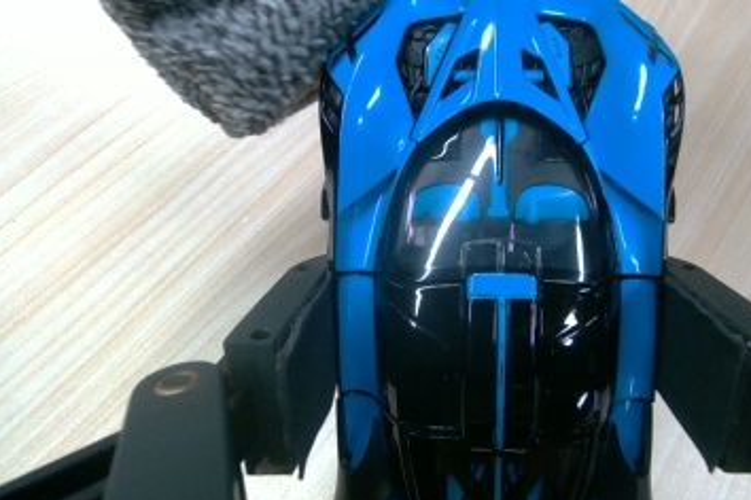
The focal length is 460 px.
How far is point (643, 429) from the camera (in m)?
0.08
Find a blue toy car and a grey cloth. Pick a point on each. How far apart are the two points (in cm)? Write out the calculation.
Blue toy car: at (503, 102), depth: about 7.7 cm
Grey cloth: at (234, 51), depth: about 7.6 cm
Difference across the image: about 4.6 cm
Depth difference = 7.7 - 7.6 = 0.1 cm
Straight-line distance = sqrt(difference across the image^2 + depth difference^2) = sqrt(4.6^2 + 0.1^2) = 4.6 cm
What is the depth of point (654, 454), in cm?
16.2
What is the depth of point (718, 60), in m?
0.23
